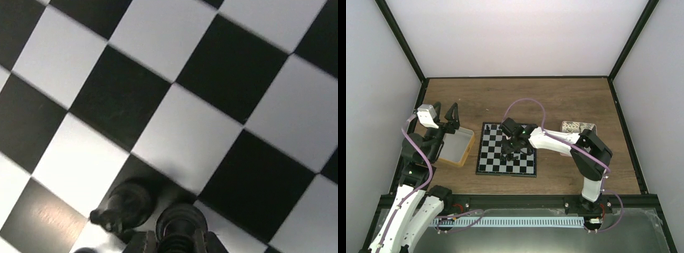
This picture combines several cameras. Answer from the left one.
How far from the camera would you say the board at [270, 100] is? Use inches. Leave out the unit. 4.7
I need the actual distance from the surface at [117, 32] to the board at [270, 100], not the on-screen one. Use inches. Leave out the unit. 2.6
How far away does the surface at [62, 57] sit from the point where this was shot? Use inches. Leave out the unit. 5.3
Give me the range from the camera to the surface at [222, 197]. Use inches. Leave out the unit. 4.8
